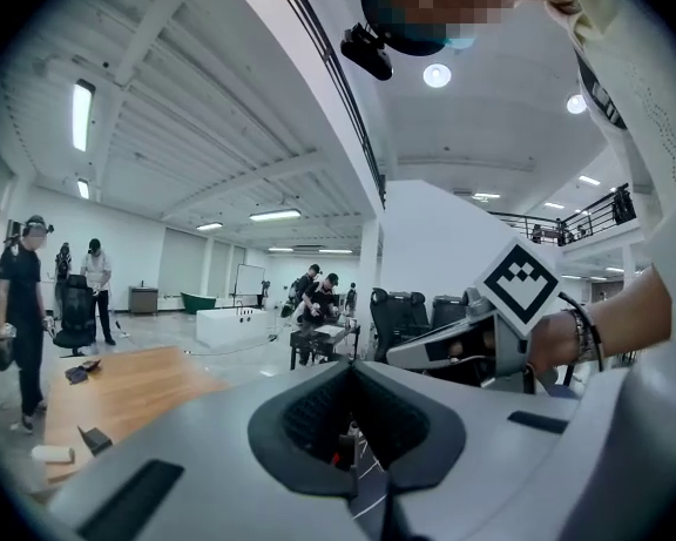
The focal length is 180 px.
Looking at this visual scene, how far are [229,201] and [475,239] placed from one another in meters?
5.464

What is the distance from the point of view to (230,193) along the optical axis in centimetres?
267.1

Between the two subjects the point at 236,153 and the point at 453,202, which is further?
the point at 453,202

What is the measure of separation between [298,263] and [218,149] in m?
5.014

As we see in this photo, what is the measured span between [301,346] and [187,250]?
5.375m

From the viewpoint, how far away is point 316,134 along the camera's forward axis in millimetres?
1391

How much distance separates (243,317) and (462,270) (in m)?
5.001

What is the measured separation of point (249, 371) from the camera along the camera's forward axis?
98.95 inches

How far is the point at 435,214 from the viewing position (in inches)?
142.55

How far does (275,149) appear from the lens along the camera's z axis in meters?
1.932

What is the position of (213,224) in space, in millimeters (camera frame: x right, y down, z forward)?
(-3269, -1207, 4099)

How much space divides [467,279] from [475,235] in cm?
103.0

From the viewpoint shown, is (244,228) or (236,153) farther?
(244,228)

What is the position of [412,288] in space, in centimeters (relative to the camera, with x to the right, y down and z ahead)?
(161.6, 37.9, 362.8)

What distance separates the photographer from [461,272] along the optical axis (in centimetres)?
328.7

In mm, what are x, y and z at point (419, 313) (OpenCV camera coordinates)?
(1141, 610, 2287)

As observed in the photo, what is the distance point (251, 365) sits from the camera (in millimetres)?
2716

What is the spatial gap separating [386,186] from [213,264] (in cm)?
582.4

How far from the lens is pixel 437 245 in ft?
11.614

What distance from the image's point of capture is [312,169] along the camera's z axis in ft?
6.776

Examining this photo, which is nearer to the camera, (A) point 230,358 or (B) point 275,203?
(A) point 230,358

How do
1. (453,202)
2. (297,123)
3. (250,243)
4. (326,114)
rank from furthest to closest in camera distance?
(250,243), (453,202), (297,123), (326,114)

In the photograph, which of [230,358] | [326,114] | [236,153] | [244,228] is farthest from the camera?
[244,228]
